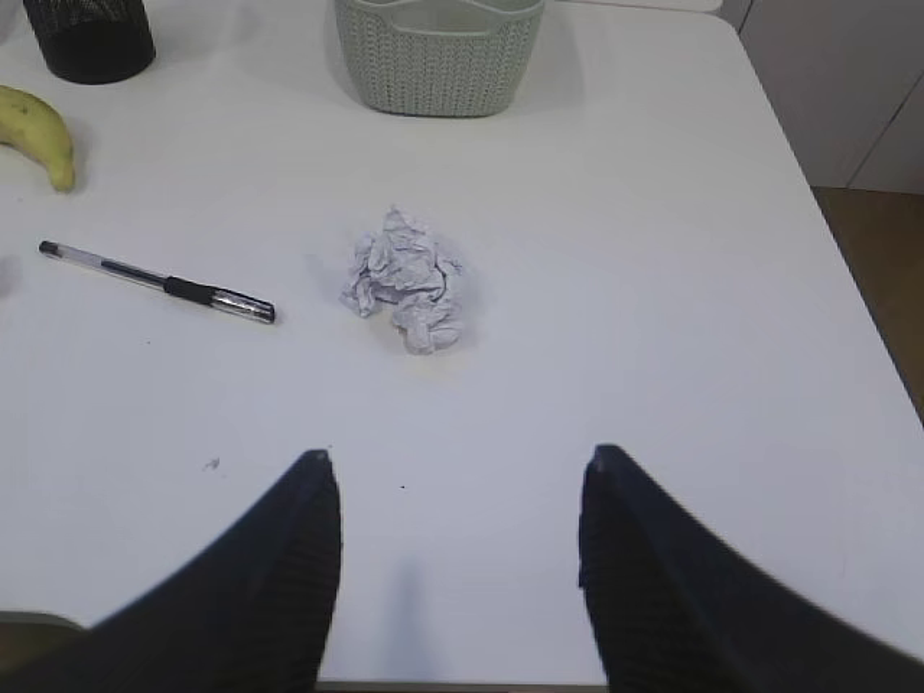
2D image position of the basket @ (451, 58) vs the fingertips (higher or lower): Higher.
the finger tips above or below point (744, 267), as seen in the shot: Below.
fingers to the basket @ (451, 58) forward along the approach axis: 17 inches.
